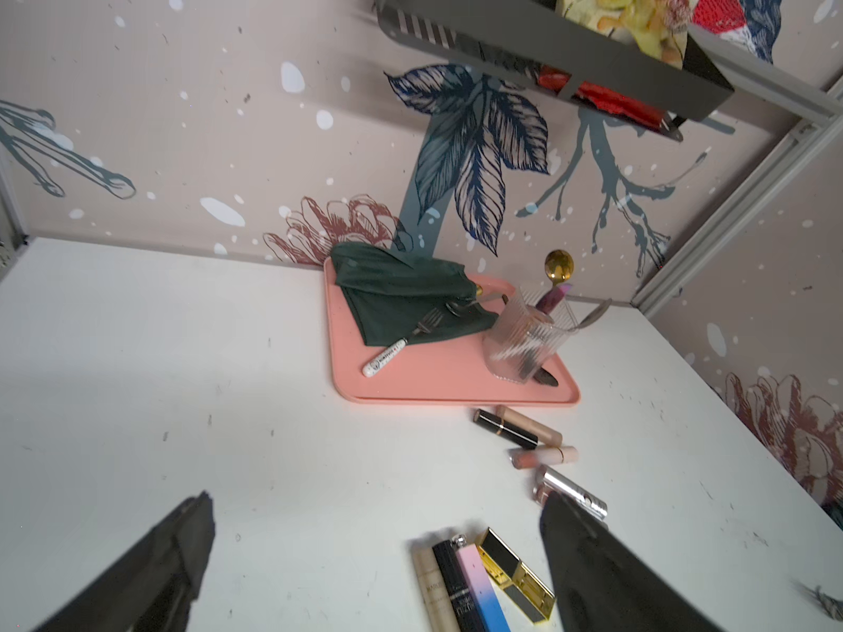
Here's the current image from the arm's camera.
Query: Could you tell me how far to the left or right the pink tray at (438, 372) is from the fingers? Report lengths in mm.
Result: 85 right
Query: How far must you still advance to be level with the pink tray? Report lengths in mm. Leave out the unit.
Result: 342
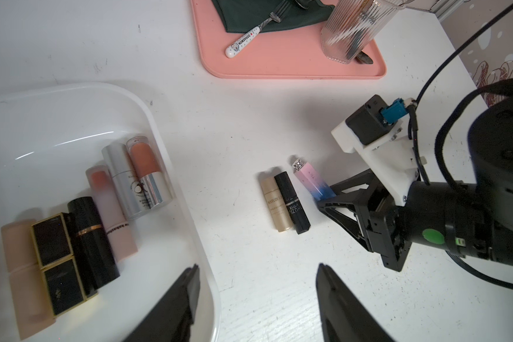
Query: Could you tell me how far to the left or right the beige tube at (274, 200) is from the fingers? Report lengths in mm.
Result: 20 right
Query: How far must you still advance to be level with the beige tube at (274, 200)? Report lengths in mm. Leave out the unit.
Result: 139
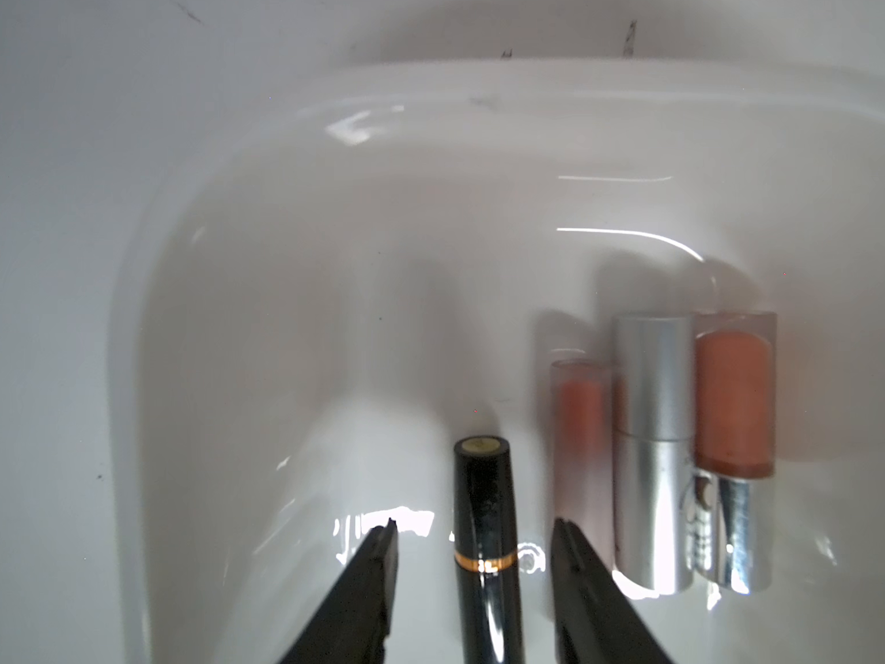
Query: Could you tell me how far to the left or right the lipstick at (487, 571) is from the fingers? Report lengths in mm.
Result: 4 right
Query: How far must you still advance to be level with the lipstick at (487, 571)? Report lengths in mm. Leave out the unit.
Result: 8
